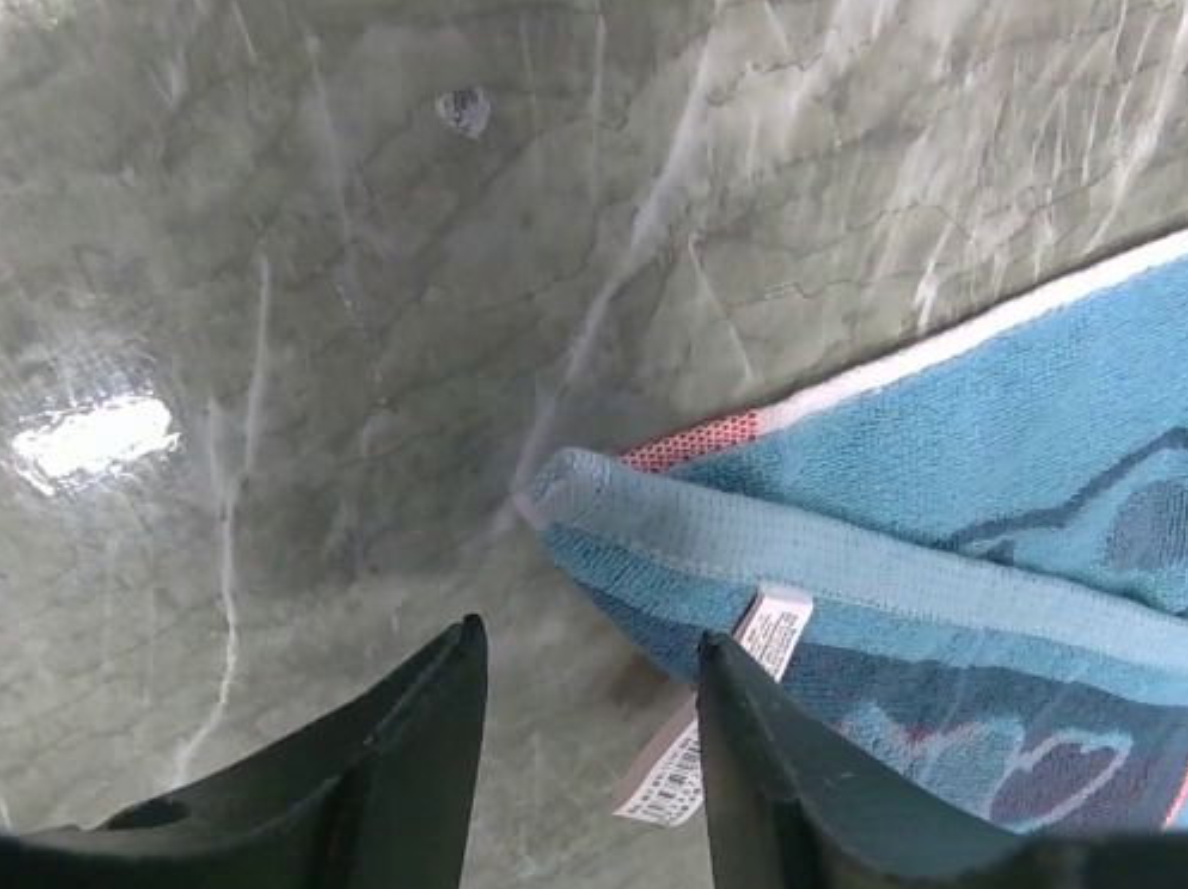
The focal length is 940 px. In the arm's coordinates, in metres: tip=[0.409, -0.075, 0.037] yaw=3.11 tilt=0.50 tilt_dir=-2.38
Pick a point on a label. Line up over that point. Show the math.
Label: pixel (660, 792)
Spot straight below the gripper: (547, 567)
Offset right in the picture: about 0.020 m
Offset up in the picture: about -0.053 m
Picture right, in the arm's axes = (cos(yaw), sin(yaw)) = (cos(3.11), sin(3.11)) = (-1.000, 0.032)
Picture up, in the arm's axes = (-sin(yaw), cos(yaw)) = (-0.032, -1.000)
Move = offset right * picture right + offset up * picture up = 0.020 * (-1.000, 0.032) + (-0.053) * (-0.032, -1.000) = (-0.018, 0.054) m
Target = tip + move = (0.409, -0.075) + (-0.018, 0.054) = (0.391, -0.021) m
Length of the move = sqrt((-0.018)^2 + 0.054^2) = 0.057 m
Lined up already (within 0.02 m)? 0.057 >= 0.02, so no
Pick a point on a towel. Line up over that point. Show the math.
Towel: pixel (1086, 529)
Spot straight below the gripper: (547, 567)
Offset right in the picture: about 0.128 m
Offset up in the picture: about -0.015 m, ignoring height (the point only appears above the landing spot because of the viewpoint)
Picture right, in the arm's axes = (cos(yaw), sin(yaw)) = (cos(3.11), sin(3.11)) = (-1.000, 0.032)
Picture up, in the arm's axes = (-sin(yaw), cos(yaw)) = (-0.032, -1.000)
Move = offset right * picture right + offset up * picture up = 0.128 * (-1.000, 0.032) + (-0.015) * (-0.032, -1.000) = (-0.128, 0.019) m
Target = tip + move = (0.409, -0.075) + (-0.128, 0.019) = (0.281, -0.056) m
Length of the move = sqrt((-0.128)^2 + 0.019^2) = 0.129 m
Lined up already (within 0.02 m)? 0.129 >= 0.02, so no
